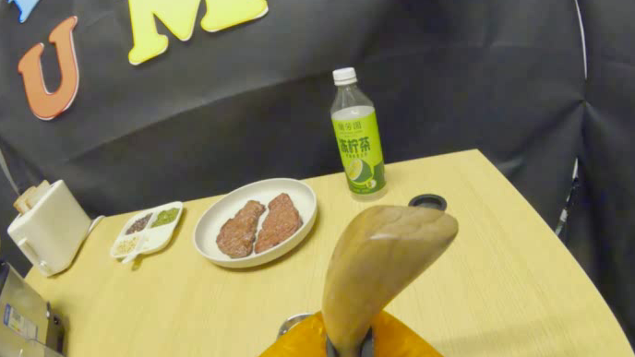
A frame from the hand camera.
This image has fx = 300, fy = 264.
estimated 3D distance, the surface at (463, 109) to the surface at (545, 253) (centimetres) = 43
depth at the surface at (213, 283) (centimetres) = 36
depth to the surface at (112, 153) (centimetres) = 64
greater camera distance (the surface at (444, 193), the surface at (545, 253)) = surface at (444, 193)
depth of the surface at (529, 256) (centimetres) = 25
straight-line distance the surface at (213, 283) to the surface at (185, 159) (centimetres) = 41
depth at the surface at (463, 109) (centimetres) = 58
